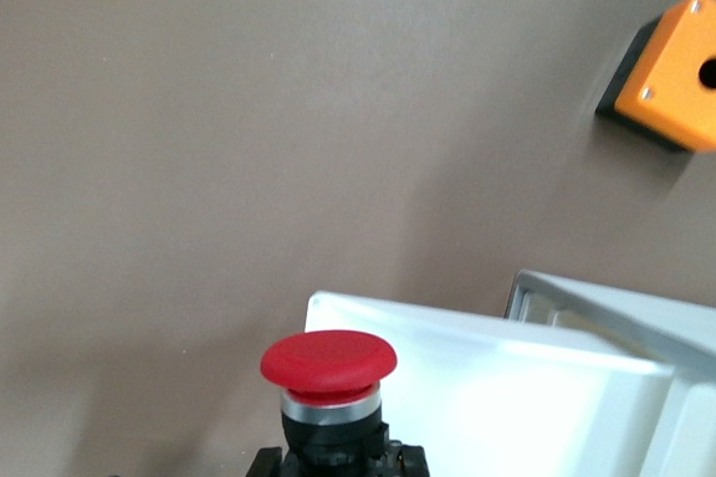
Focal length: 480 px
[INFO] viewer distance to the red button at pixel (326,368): 13.3 centimeters
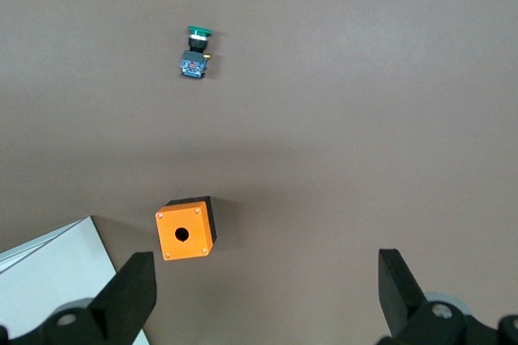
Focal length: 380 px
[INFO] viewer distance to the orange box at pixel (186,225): 58.7 centimeters
